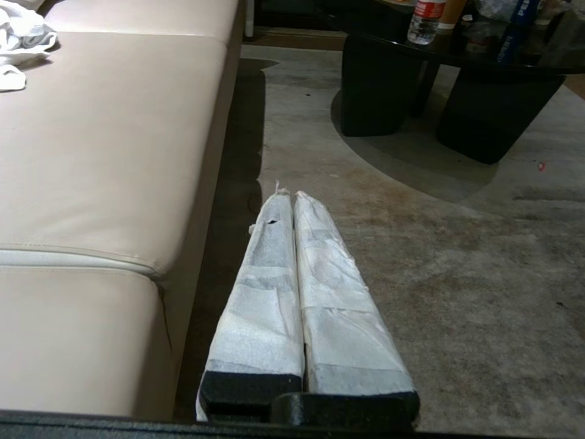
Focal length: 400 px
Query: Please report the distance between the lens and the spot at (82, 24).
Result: 0.96 metres or so.
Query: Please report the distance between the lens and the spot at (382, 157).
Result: 1.42 metres or so.
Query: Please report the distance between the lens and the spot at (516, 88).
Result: 1.25 metres or so.
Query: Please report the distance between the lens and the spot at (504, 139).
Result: 1.37 metres or so.
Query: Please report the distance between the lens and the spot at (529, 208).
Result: 1.29 metres or so.
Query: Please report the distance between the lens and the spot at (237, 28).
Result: 1.26 metres or so.
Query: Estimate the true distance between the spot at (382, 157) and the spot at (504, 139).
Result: Around 0.39 metres, point to point.
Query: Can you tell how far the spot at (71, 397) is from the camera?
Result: Somewhere near 0.29 metres.
